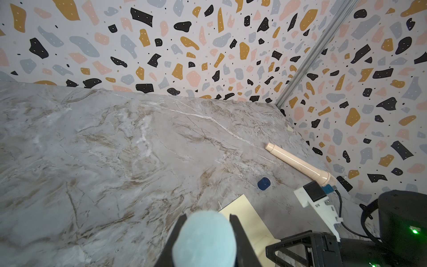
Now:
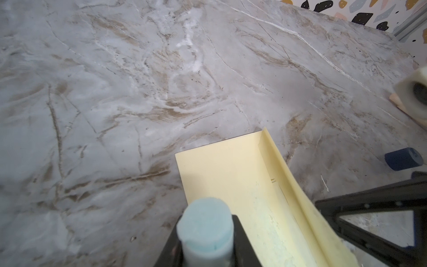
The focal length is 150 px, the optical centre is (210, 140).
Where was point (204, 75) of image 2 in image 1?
[153, 157]
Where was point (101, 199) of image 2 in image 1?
[99, 235]
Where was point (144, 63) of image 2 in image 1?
[117, 157]
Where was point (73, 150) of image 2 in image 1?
[83, 214]
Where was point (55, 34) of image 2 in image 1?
[66, 151]
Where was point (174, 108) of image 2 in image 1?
[135, 180]
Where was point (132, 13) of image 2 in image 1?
[109, 128]
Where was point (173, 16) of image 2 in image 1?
[133, 124]
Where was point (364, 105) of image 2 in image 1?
[249, 155]
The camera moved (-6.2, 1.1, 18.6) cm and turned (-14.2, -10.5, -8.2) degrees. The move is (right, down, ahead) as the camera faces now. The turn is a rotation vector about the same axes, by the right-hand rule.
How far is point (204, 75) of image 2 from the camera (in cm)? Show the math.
Match in image 1: (153, 157)
Lens distortion: small, but non-square pixels can throw off triangulation
Depth by eye: about 19.9 cm
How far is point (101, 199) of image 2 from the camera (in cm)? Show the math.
Match in image 1: (99, 235)
Lens distortion: small, but non-square pixels can throw off triangulation
Depth by eye: about 11.9 cm
